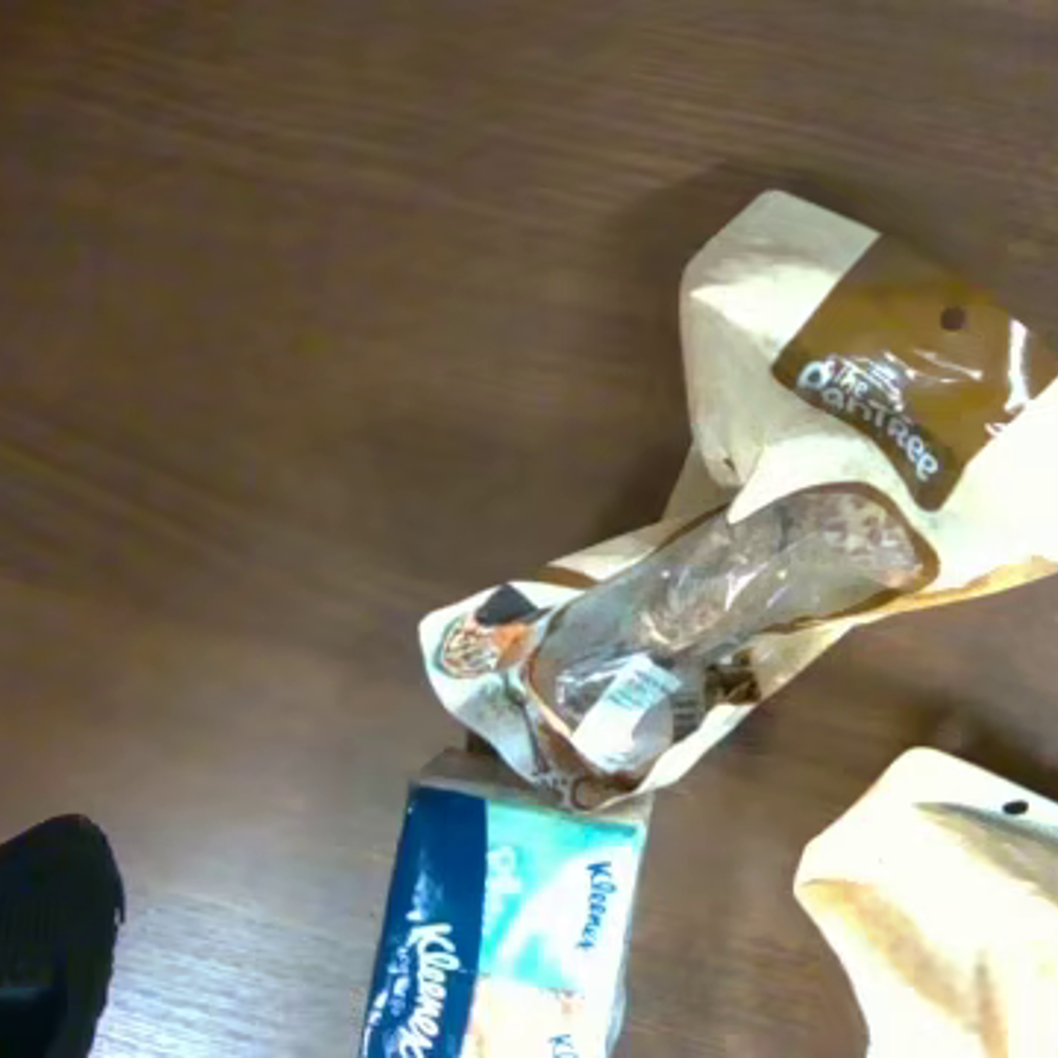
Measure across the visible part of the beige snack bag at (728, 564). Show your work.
True size ≈ 20.2 cm
Endpoints: (515, 768), (997, 308)
Size in the image = √((997 − 515)² + (768 − 308)²) = 666 px
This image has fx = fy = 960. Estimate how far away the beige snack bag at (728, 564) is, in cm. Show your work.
Depth = focal length × true size ÷ size in the image = 960 × 20.2 ÷ 666 = 29.1 cm
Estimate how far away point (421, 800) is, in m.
0.289
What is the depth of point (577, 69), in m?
0.340
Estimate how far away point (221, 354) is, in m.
0.353
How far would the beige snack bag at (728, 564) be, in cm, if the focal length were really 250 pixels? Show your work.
Depth = focal length × true size ÷ size in the image = 250 × 20.2 ÷ 666 = 7.6 cm
